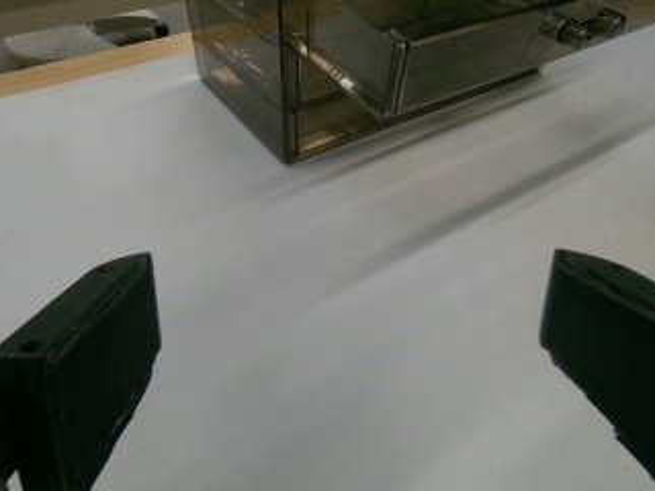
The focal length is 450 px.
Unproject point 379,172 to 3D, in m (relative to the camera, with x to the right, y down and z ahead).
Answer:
(0.030, -0.042, 0.262)

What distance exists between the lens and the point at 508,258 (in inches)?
8.62

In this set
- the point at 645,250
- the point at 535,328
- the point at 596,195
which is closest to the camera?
the point at 535,328

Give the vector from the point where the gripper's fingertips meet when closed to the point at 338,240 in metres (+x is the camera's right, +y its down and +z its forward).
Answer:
(0.002, -0.010, 0.110)

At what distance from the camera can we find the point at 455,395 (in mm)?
170

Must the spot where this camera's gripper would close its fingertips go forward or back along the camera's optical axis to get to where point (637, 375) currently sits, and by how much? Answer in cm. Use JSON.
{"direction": "back", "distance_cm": 3.8}

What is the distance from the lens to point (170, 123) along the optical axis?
29.1 cm

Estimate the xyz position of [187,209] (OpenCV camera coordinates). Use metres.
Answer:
(-0.076, -0.019, 0.235)

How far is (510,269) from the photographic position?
0.705ft

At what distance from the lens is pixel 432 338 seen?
18.7cm

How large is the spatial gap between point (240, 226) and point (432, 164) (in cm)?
12.2

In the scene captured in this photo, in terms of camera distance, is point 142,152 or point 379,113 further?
point 142,152

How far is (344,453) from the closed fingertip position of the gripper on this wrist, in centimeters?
7.5

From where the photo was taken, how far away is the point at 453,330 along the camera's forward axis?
19.0 cm

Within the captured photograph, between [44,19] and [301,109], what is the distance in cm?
125.4

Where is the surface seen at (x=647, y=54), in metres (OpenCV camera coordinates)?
(0.269, -0.162, 0.389)

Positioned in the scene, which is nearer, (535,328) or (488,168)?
(535,328)

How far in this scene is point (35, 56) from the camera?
4.716 ft

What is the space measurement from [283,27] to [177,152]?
0.350ft

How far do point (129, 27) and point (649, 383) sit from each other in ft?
6.925

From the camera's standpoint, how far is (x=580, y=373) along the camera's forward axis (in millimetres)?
88

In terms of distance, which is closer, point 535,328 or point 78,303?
point 78,303

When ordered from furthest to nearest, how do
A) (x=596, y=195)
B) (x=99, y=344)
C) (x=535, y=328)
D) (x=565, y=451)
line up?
(x=596, y=195) → (x=535, y=328) → (x=565, y=451) → (x=99, y=344)

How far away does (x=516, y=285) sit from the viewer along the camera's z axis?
208mm

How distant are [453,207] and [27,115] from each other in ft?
0.941

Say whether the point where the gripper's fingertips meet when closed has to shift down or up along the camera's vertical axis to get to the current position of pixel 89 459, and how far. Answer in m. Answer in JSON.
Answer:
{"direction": "down", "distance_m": 0.025}

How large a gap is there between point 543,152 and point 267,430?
23.5 centimetres
